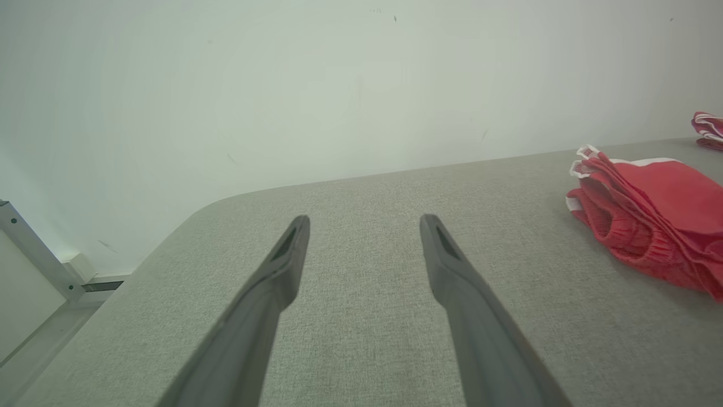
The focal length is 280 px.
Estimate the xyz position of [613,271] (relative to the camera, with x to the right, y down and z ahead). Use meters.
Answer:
(0.221, 0.048, 0.233)

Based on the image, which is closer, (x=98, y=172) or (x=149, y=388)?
(x=149, y=388)

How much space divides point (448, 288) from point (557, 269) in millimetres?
214

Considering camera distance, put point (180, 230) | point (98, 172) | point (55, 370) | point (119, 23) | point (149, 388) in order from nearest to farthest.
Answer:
point (149, 388) < point (55, 370) < point (180, 230) < point (119, 23) < point (98, 172)

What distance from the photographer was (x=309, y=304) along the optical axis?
0.26 meters

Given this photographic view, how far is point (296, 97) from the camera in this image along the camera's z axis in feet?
1.95

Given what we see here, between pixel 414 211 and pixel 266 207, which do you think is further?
pixel 266 207

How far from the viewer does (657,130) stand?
62.0cm

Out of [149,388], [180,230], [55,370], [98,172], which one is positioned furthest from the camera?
[98,172]

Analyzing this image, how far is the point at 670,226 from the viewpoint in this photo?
0.660 feet

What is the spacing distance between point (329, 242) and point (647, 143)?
56.6cm

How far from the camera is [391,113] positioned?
60.9 centimetres

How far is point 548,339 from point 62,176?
106.2 centimetres

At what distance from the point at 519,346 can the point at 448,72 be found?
0.62 metres

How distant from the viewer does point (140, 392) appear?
212 millimetres

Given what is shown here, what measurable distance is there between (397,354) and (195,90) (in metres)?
0.66

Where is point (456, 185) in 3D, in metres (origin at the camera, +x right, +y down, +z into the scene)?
(0.138, -0.044, 0.396)

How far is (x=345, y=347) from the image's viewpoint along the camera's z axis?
0.22m

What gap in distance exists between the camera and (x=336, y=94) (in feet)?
1.94

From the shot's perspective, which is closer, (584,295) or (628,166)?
(584,295)

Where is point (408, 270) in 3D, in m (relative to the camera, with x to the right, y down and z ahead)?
(0.046, 0.053, 0.268)

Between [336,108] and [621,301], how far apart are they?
561mm

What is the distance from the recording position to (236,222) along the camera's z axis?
420 millimetres
